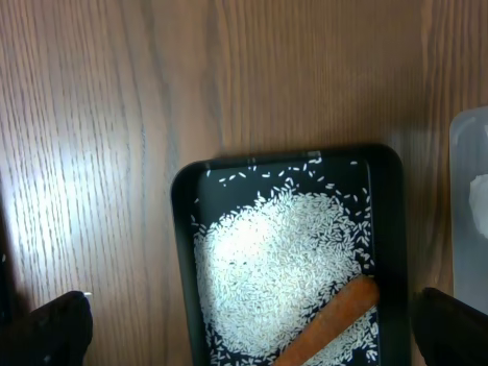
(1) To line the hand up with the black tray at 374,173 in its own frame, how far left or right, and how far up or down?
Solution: 115 millimeters to the right, 51 millimeters down
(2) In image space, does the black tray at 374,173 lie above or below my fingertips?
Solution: above
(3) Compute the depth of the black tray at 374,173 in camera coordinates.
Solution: 307 millimeters
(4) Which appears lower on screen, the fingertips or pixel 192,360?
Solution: pixel 192,360
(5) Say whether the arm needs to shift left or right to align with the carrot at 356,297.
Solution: right
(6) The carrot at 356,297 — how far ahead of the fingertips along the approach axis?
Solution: 157 millimeters
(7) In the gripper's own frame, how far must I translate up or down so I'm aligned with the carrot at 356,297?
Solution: 147 millimeters down
